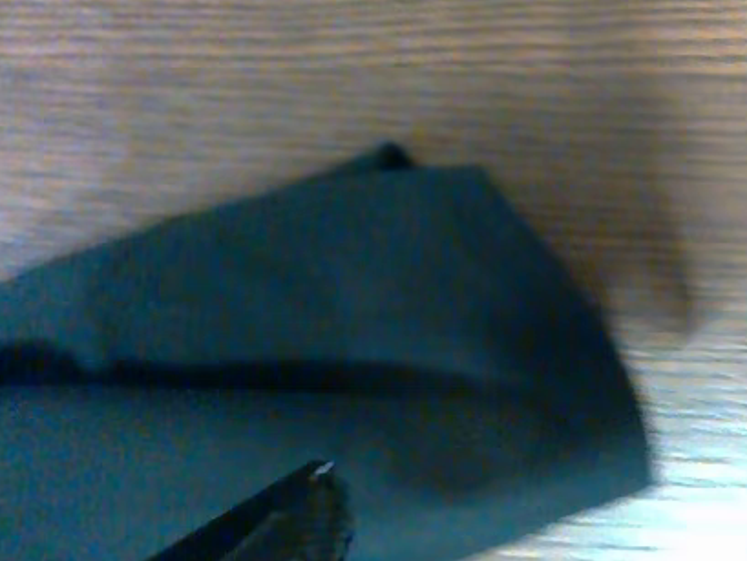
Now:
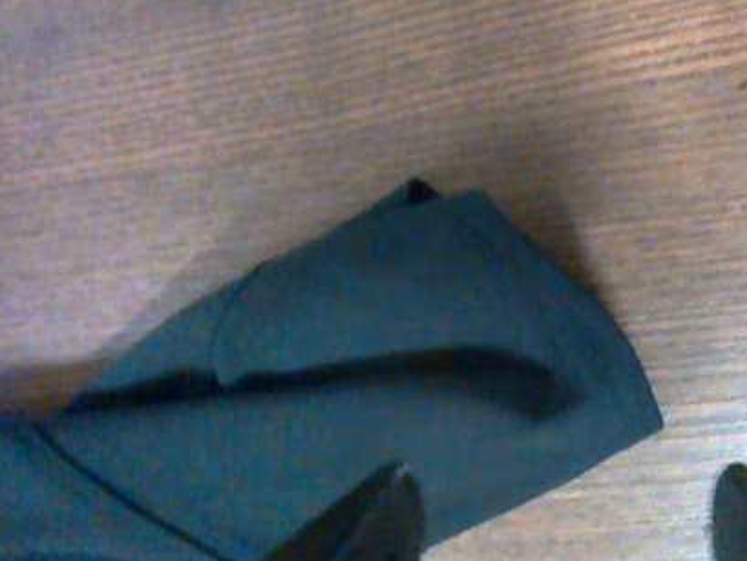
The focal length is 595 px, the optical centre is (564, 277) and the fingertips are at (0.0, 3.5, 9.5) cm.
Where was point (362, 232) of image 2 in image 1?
[312, 197]
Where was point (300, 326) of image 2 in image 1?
[204, 306]
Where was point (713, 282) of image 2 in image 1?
[729, 323]
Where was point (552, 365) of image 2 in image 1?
[528, 394]
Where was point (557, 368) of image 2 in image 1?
[538, 403]
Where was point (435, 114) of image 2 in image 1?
[427, 67]
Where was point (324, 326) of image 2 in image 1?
[236, 310]
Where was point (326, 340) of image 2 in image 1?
[235, 330]
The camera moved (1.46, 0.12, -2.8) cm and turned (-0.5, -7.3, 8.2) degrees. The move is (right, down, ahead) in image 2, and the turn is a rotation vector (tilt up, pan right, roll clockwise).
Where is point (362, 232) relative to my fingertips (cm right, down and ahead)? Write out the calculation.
Same point in image 1: (312, 197)
Lens distortion: small
Corrected for the turn = (312, 197) rotated by (0.5, 7.3, -8.2) degrees = (388, 225)
Parallax in x = 388 - 362 = 26 px
Pixels from centre = 388 - 564 = -176 px
Depth = (focal length × move right - pixels from centre × move ahead) / parallax = (595 × 1.46 - (-176) × (-2.8)) / 26 = (868.7 - 492.8) / 26 = 375.9 / 26 = 14.5 cm
Right of the camera = (x - centre x) × depth / focal length = (362 - 564) × 14.5 / 595 = -4.9 cm
Down from the camera = (y - centre y) × depth / focal length = (232 - 277) × 14.5 / 595 = -1.1 cm
From the fingertips = (right, down, depth) - fingertips = (-4.9, -1.1, 14.5) - (0.0, 3.5, 9.5) = (-4.9, -4.6, 5.0) cm
Would closing now pinch that exact spot? no
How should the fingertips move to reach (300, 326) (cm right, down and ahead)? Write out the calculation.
Same point in image 1: (204, 306)
Lens distortion: small, but the point shifts too little to triangulate reliably
Depth ≈ 14.6 cm
Right of the camera = (x - centre x) × depth / focal length = (300 - 564) × 14.6 / 595 = -6.5 cm
Down from the camera = (y - centre y) × depth / focal length = (326 - 277) × 14.6 / 595 = 1.2 cm
From the fingertips = (right, down, depth) - fingertips = (-6.5, 1.2, 14.6) - (0.0, 3.5, 9.5) = (-6.5, -2.3, 5.1) cm
Would closing now pinch that exact spot? no
